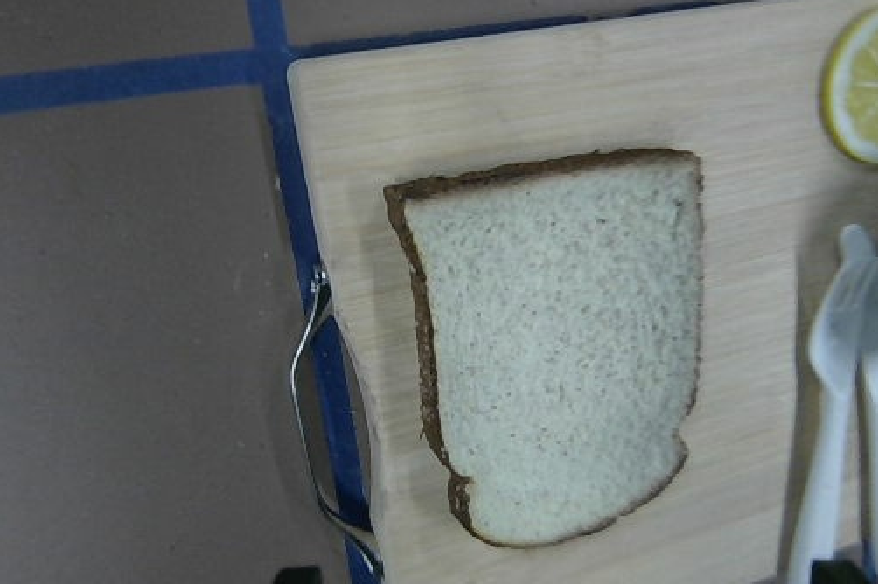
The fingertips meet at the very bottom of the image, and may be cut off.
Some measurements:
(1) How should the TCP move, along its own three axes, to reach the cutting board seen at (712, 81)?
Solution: Right by 6.2 cm, up by 11.6 cm and forward by 13.9 cm.
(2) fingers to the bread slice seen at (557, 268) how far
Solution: ~12.3 cm.
